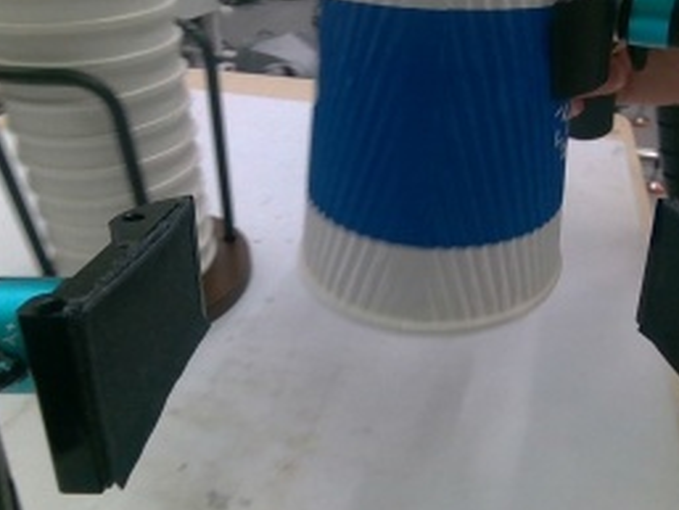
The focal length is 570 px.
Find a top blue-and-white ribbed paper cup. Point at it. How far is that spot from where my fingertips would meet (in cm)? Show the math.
Where the fingertips would meet: pixel (422, 255), depth ≈ 11.2 cm
Top blue-and-white ribbed paper cup: pixel (429, 244), depth ≈ 13.1 cm
Ahead = object depth - fingertip depth = 13.1 - 11.2 = 1.9 cm
Right of the fingertips ≈ 0.3 cm
Down from the fingertips ≈ -0.1 cm
Distance = √(ahead² + right² + down²) = √(1.9² + 0.3² + (-0.1)²) = 1.9 cm
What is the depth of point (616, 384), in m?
0.251
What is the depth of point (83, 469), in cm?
6.8
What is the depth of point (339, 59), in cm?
12.7
